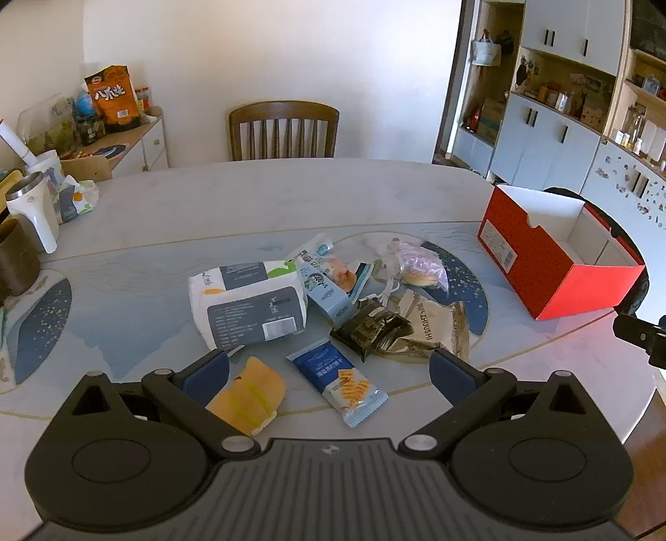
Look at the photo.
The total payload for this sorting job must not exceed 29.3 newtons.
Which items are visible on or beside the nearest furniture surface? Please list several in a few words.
Assorted packets, open red box, white jug, brown mug.
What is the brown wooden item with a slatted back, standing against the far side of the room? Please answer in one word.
Chair
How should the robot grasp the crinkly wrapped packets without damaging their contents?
Gently, with light grip force.
Under 110 cm from the camera, pixel (459, 31)? Answer in JSON.
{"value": false}
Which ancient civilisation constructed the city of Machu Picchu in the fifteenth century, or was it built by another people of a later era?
Machu Picchu was constructed by the Inca civilisation in the fifteenth century.
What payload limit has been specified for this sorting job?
The specified payload limit is 29.3 newtons.
